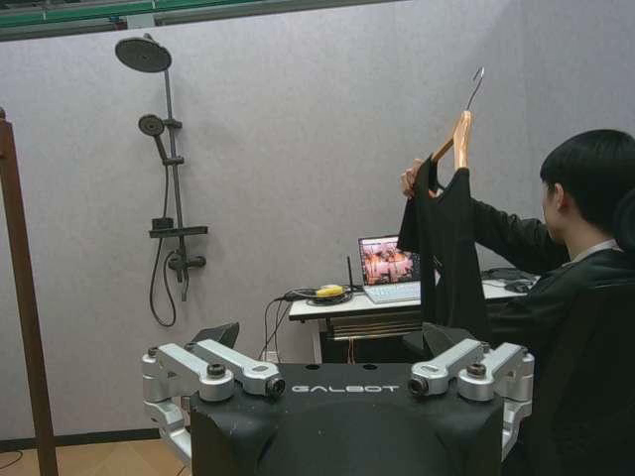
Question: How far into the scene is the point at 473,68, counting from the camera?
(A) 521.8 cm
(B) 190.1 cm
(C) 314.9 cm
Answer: B

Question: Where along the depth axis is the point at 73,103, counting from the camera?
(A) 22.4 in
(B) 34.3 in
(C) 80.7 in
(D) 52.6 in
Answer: C

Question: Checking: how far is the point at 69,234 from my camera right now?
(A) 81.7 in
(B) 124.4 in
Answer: A

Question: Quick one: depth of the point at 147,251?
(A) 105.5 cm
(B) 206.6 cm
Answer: B

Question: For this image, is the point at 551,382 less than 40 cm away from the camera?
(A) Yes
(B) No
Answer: B

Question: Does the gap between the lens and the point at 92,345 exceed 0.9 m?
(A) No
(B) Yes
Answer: B

